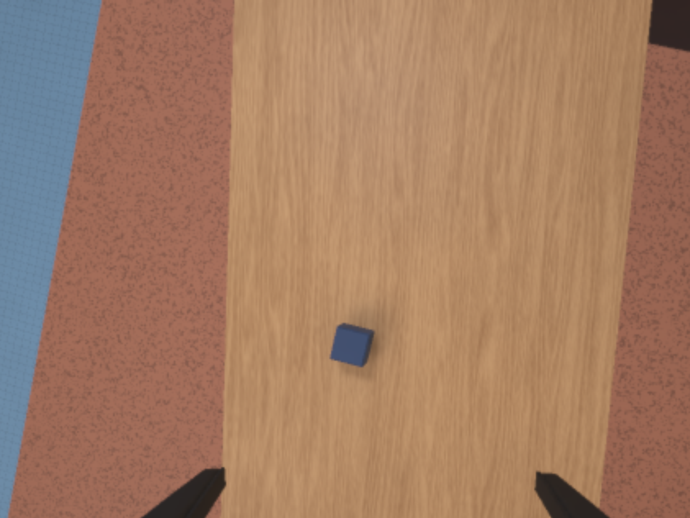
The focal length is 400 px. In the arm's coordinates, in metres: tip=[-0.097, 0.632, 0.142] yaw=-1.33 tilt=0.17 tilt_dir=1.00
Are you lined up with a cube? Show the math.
Cube: at (351, 345)
Spot straight below the gripper: (405, 385)
Gap right in the picture ≈ -0.033 m
Gap up in the picture ≈ 0.030 m
Picture right, in the arm's axes = (cos(yaw), sin(yaw)) = (cos(-1.33), sin(-1.33)) = (0.238, -0.971)
Picture up, in the arm's axes = (-sin(yaw), cos(yaw)) = (0.971, 0.238)
Move = gap right × picture right + gap up × picture up = -0.033 × (0.238, -0.971) + 0.030 × (0.971, 0.238) = (0.021, 0.039) m
Target = tip + move = (-0.097, 0.632) + (0.021, 0.039) = (-0.076, 0.671) m
Length of the move = √(0.021² + 0.039²) = 0.044 m
Lined up (within 0.02 m)? 0.044 ≥ 0.02, so no
